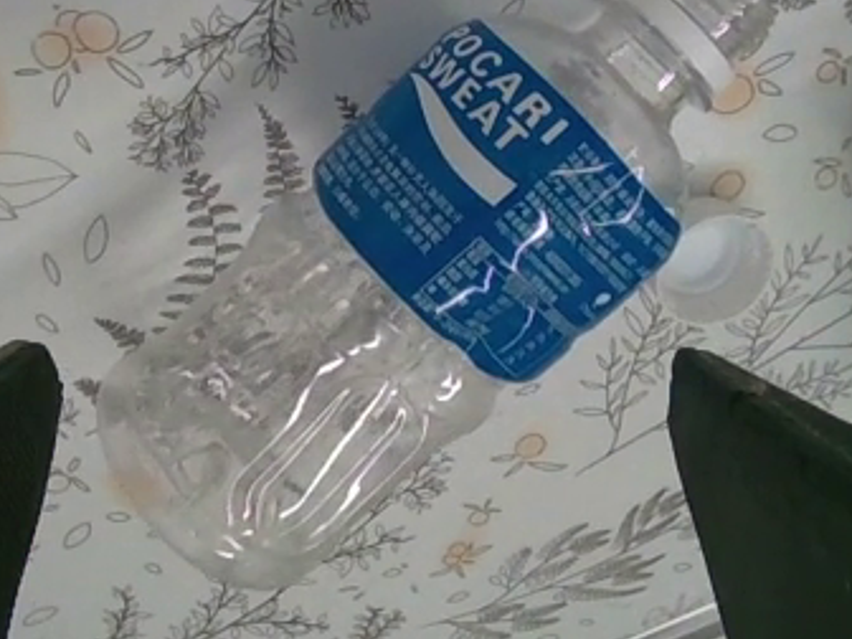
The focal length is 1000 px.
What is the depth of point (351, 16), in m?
0.222
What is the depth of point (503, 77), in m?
0.179
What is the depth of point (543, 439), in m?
0.279
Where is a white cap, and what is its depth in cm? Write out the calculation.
Pixel: (718, 270)
Edge pixels: (692, 321), (744, 216)
Apparent span = √((744 - 692)² + (321 - 216)²) = 117 px
Physical span ≈ 3.0 cm
Distance = focal length · physical span / apparent span = 1000 · 3.0 / 117 = 25.6 cm
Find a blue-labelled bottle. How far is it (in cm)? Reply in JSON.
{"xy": [480, 219], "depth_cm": 17.9}
